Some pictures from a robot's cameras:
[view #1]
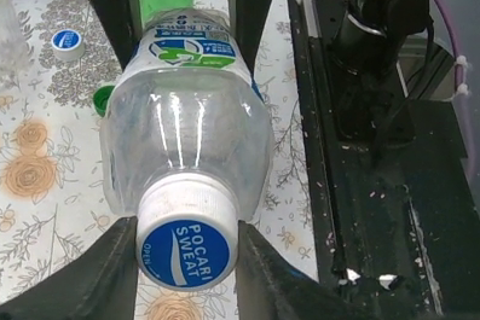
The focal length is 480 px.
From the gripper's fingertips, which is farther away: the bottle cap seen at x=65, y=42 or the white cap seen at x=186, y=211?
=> the bottle cap
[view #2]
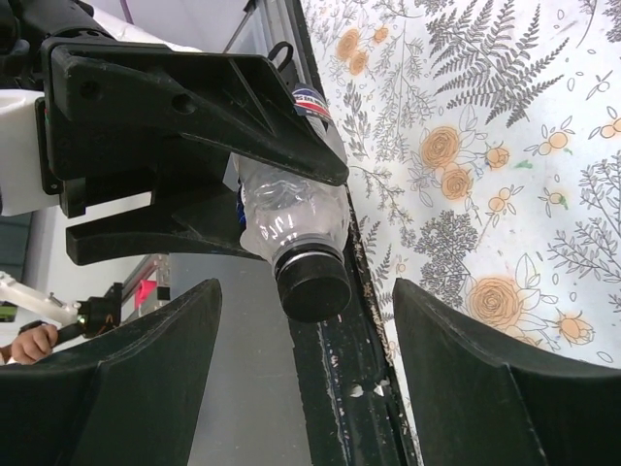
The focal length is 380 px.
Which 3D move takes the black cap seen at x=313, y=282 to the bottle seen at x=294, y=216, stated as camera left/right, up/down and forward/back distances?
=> left: 8 mm; up: 27 mm; forward: 21 mm
